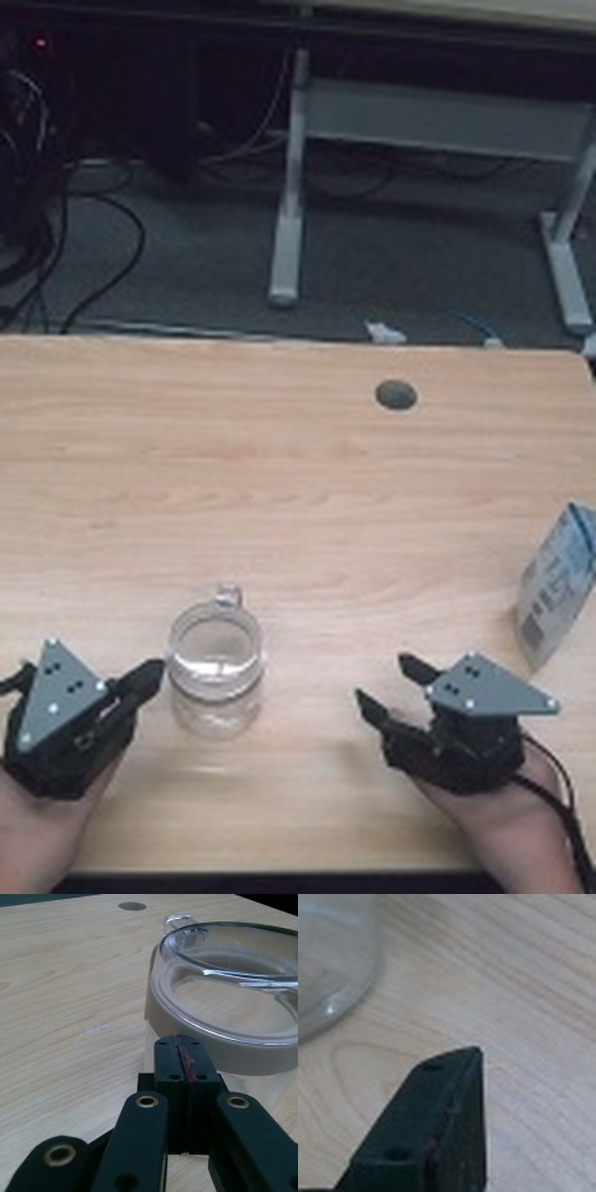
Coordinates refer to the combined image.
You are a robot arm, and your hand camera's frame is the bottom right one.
Looking at this photo, what's the depth of the point at (467, 1190)?
(A) 13 cm
(B) 9 cm
-> (B)
Of the point at (318, 1099) and the point at (463, 904), which is a longer way from the camera?
(A) the point at (318, 1099)
(B) the point at (463, 904)
-> (B)
Please give distance of the point at (497, 1154) from the point at (318, 1099).
(A) 5 cm
(B) 3 cm
-> (A)
